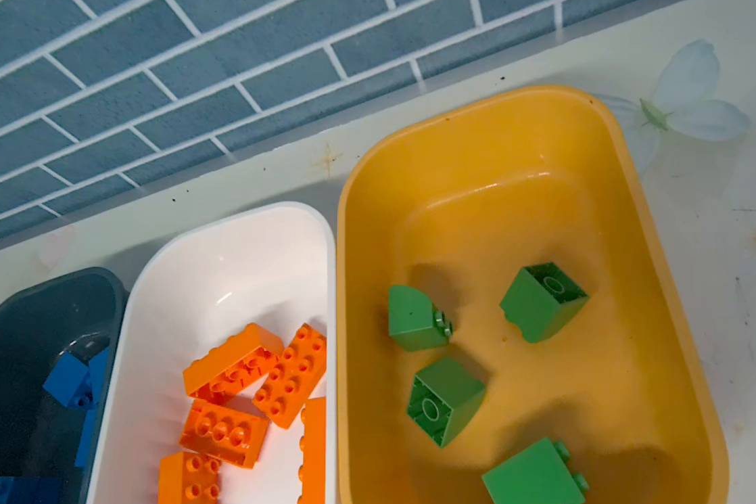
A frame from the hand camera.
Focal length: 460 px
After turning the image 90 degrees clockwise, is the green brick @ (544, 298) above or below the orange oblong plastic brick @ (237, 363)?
Below
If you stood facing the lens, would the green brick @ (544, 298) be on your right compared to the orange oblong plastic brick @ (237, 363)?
No
